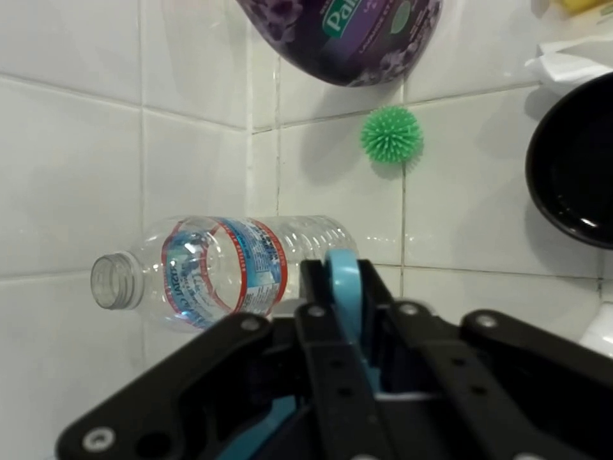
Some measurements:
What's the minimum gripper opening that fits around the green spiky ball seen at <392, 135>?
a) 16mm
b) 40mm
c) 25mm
b
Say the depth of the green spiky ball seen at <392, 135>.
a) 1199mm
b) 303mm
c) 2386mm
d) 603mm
b
